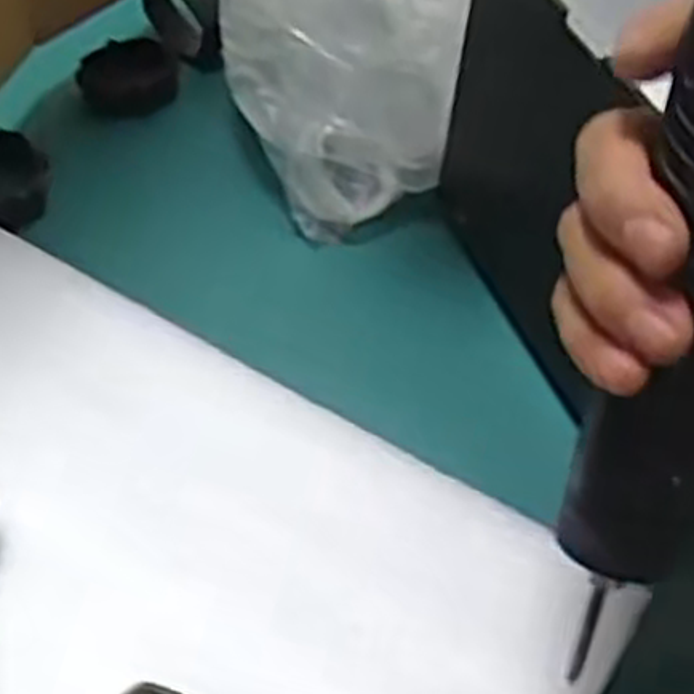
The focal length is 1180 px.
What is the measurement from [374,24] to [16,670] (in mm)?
284

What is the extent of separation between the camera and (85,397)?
0.446m

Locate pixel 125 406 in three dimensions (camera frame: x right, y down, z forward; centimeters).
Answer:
(-8.4, 2.3, 44.4)

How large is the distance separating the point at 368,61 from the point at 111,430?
7.42 inches

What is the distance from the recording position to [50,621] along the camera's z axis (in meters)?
0.398

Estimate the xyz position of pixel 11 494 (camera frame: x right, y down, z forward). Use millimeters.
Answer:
(-121, 54, 422)

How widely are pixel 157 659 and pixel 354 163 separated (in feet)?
0.754

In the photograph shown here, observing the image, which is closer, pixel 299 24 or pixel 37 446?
pixel 37 446

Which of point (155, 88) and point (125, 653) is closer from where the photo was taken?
point (125, 653)

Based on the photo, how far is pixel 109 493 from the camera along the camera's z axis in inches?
16.82

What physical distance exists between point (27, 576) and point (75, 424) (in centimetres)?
6.1

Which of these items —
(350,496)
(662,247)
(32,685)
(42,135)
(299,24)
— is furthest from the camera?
(42,135)

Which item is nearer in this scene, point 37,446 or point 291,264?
point 37,446

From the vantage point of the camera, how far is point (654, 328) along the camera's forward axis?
0.945 feet

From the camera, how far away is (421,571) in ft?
1.341

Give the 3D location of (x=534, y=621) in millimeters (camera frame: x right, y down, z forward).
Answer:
(61, 90, 397)

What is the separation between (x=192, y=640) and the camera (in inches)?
15.73

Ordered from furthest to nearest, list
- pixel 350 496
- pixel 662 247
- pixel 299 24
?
pixel 299 24
pixel 350 496
pixel 662 247

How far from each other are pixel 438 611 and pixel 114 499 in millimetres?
122

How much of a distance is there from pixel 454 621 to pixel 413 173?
0.210m

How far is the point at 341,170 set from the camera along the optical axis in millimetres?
511

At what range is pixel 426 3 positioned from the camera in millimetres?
476

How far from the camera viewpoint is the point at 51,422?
43.9 centimetres
